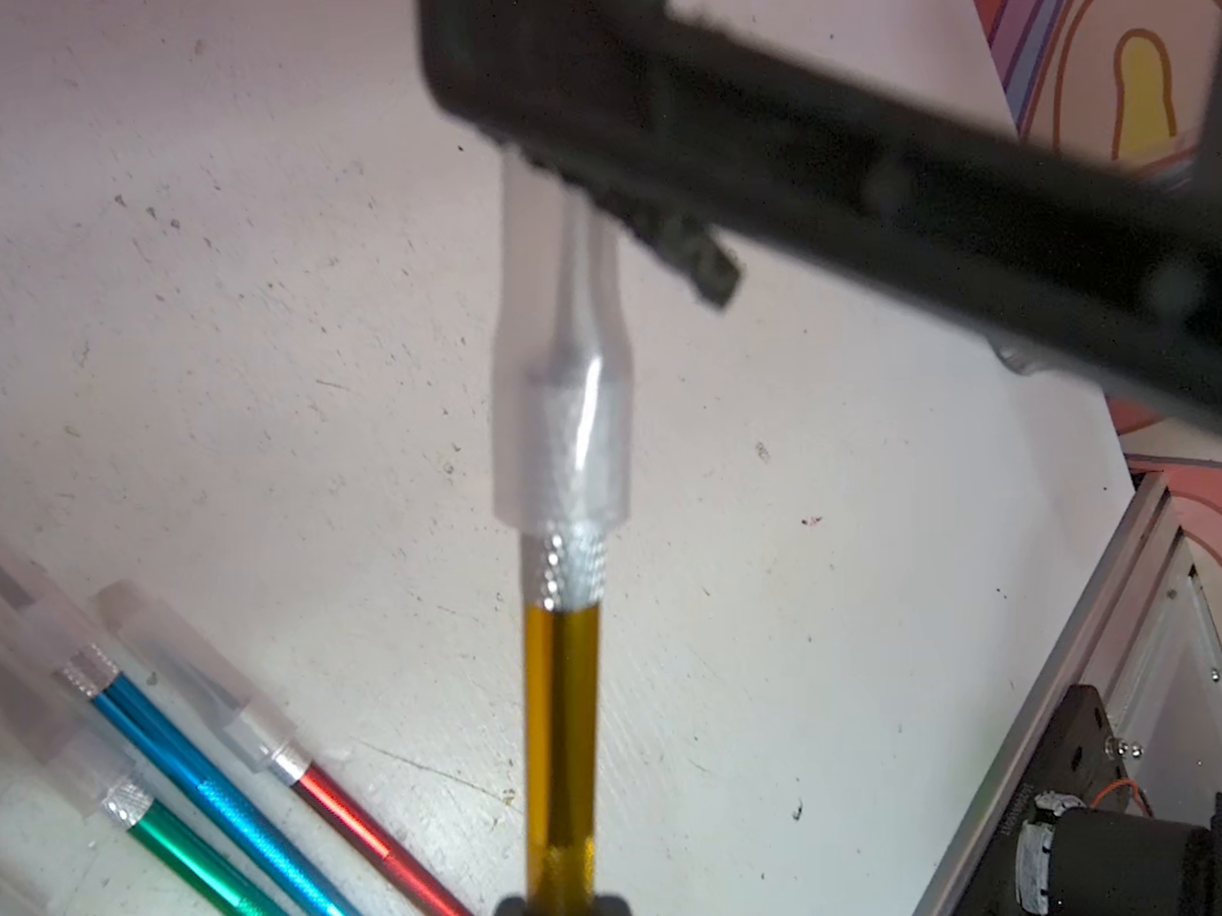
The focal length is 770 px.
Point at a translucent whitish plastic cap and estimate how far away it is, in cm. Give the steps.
Position in the image: (230, 704)
Opposite edges: (111, 586), (300, 776)
Span in the image = sqrt((300 - 111)**2 + (776 - 586)**2) = 268 px
Actual span ~ 5.4 cm
Depth = focal length * actual span / span in the image = 770 * 5.4 / 268 = 15.5 cm
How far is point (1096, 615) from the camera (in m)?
0.431
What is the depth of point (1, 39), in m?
0.158
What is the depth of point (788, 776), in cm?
27.3
